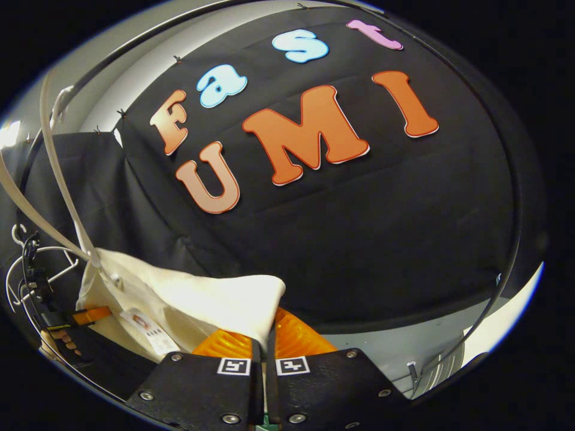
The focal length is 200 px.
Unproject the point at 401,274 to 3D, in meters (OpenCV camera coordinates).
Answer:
(0.479, 0.264, 0.651)

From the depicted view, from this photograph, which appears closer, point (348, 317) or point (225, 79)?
point (225, 79)

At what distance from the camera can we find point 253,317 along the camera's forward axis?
108 millimetres

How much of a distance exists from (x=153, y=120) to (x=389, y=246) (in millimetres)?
1338

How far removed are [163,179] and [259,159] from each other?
2.029 feet

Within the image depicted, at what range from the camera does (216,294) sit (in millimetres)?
126

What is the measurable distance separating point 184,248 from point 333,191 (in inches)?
34.99

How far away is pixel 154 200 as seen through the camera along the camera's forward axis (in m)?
0.927

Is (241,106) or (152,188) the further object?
(152,188)

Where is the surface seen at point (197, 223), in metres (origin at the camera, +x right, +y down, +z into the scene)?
(-0.493, 0.050, 0.972)

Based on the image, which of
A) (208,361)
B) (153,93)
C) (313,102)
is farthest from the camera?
(153,93)

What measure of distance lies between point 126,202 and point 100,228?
0.254 m

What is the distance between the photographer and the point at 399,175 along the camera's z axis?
55.1cm

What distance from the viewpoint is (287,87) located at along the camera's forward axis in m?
0.550

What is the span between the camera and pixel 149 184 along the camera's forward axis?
0.902m

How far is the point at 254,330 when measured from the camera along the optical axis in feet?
0.316

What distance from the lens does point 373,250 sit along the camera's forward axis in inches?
26.07
